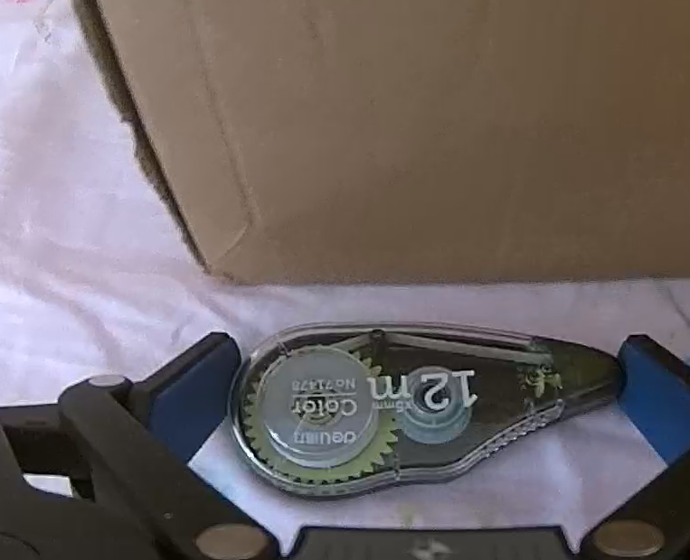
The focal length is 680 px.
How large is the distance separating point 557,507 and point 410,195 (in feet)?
0.244

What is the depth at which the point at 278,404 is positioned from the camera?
140 mm

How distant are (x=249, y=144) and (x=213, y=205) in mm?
23

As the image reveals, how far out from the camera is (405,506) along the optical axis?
5.40 inches

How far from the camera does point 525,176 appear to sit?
125 mm

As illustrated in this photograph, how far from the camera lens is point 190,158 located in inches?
5.13

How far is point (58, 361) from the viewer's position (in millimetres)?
165

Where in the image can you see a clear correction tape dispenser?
[411,404]

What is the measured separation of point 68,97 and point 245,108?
0.134m

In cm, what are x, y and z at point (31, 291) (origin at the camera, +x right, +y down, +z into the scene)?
(-8.9, 0.6, 17.7)

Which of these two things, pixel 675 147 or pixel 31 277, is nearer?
pixel 675 147

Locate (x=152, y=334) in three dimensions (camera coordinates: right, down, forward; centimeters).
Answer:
(-4.9, 1.5, 16.7)

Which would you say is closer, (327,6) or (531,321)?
(327,6)

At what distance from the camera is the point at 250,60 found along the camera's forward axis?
105mm

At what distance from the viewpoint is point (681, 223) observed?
135mm

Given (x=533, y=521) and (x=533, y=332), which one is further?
(x=533, y=332)

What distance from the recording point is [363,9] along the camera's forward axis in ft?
0.307

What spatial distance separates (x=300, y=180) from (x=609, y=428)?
0.087m
